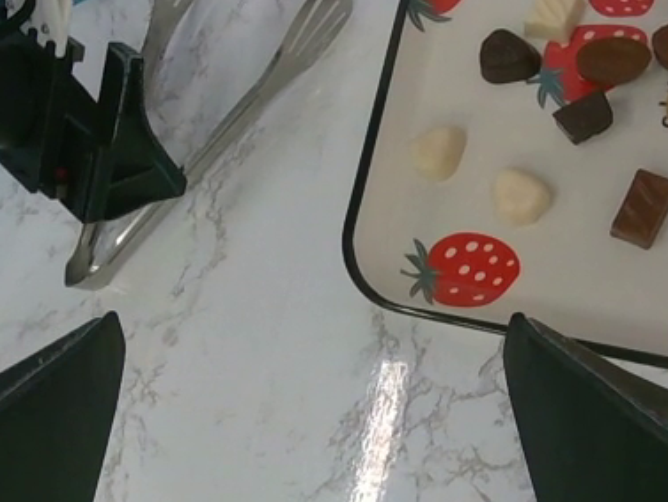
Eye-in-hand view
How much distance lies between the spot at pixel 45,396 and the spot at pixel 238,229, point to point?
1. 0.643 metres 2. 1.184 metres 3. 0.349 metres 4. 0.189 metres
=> 3. 0.349 metres
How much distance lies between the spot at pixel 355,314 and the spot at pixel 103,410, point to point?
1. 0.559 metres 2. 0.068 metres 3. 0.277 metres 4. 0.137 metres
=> 3. 0.277 metres
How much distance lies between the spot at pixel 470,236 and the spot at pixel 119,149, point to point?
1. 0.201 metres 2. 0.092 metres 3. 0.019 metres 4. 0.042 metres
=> 1. 0.201 metres
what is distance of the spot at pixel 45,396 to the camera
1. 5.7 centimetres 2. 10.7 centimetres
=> 2. 10.7 centimetres
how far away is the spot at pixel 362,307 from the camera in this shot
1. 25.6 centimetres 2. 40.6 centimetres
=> 2. 40.6 centimetres
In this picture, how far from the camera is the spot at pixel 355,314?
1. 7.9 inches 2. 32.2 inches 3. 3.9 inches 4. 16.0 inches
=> 4. 16.0 inches
